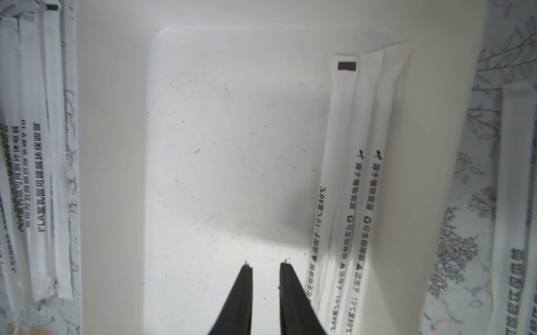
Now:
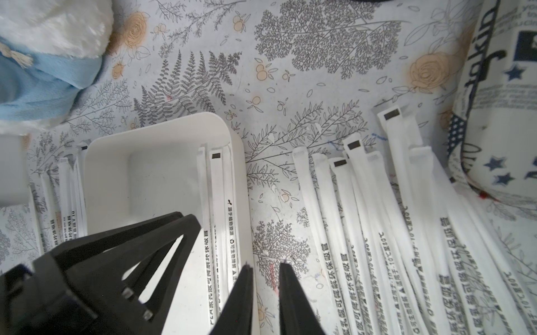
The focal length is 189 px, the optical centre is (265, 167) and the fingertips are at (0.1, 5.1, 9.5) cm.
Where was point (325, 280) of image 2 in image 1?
[491, 298]
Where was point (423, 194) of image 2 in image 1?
out of view
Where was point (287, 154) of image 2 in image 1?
[487, 92]
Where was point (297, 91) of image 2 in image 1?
out of view
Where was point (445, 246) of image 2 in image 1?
out of view
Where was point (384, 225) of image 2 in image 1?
out of view
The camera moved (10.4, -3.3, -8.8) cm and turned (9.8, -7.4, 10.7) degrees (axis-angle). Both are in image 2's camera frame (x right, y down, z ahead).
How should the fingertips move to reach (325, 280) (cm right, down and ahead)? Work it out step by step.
Match in image 1: (491, 298)
Lens distortion: small
Without the rotation = (491, 298) rotated by (-9.8, 7.4, -10.7) degrees = (641, 323)
Parallax in x = 641 - 325 = 316 px
Pixels from centre = 641 - 265 = 376 px
Depth = (focal length * move right - pixels from centre * move ahead) / parallax = (189 * 10.4 - 376 * (-8.8)) / 316 = (1965.6 - (-3308.8)) / 316 = 5274.4 / 316 = 16.7 cm
Right of the camera: about 5.3 cm
Down from the camera: about 9.3 cm
From the fingertips = (right, down, depth) - fingertips = (5.3, 9.3, 16.7) - (0.1, 5.1, 9.5) = (5.2, 4.2, 7.2) cm
Between the fingers? no
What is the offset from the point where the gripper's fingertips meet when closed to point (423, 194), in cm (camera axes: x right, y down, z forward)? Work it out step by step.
Match in image 1: out of view, so can't triangulate
Depth: about 13.6 cm
Right of the camera = (x - centre x) * depth / focal length = (423 - 265) * 13.6 / 189 = 11.4 cm
Down from the camera = (y - centre y) * depth / focal length = (194 - 167) * 13.6 / 189 = 1.9 cm
From the fingertips = (right, down, depth) - fingertips = (11.4, 1.9, 13.6) - (0.1, 5.1, 9.5) = (11.3, -3.2, 4.1) cm
Between the fingers? no
